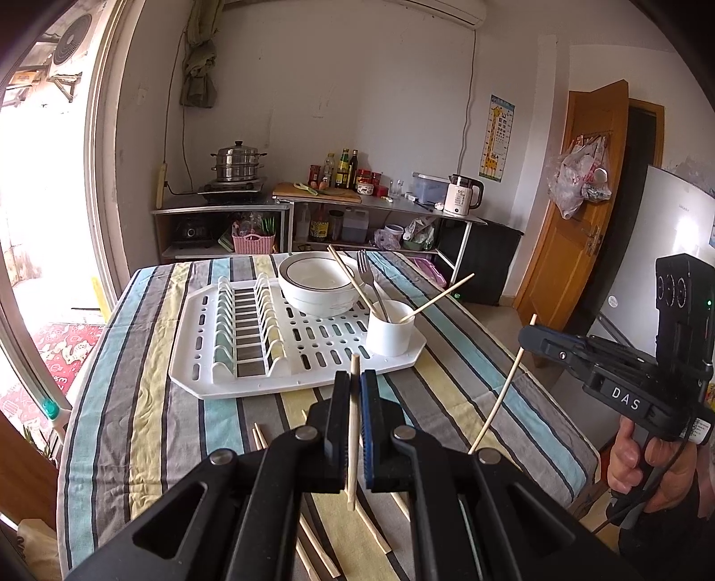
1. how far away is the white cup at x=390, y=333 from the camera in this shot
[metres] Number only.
0.387
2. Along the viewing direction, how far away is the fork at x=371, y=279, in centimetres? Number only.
43.0
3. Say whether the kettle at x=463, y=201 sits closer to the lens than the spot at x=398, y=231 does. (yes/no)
Yes
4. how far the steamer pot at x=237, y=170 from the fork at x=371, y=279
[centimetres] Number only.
118.3
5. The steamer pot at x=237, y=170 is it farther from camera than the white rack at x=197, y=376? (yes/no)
Yes
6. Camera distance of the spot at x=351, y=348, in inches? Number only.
16.5
